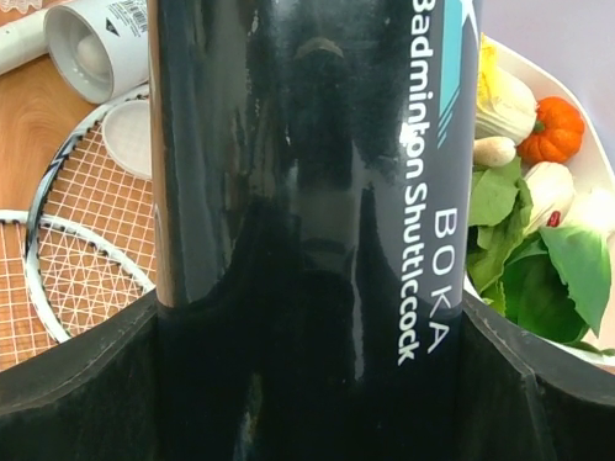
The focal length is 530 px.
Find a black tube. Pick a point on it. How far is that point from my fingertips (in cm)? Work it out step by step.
Where the fingertips would meet: pixel (287, 300), depth ≈ 14.9 cm
Black tube: pixel (316, 35), depth ≈ 8.1 cm
Forward = object depth - fingertip depth = 8.1 - 14.9 = -6.8 cm
Right of the fingertips ≈ 0.7 cm
Down from the fingertips ≈ -4.9 cm
Straight-line distance = sqrt(forward^2 + right^2 + down^2) = sqrt((-6.8)^2 + 0.7^2 + (-4.9)^2) = 8.4 cm
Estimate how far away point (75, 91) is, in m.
0.38
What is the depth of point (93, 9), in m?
0.34
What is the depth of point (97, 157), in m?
0.35
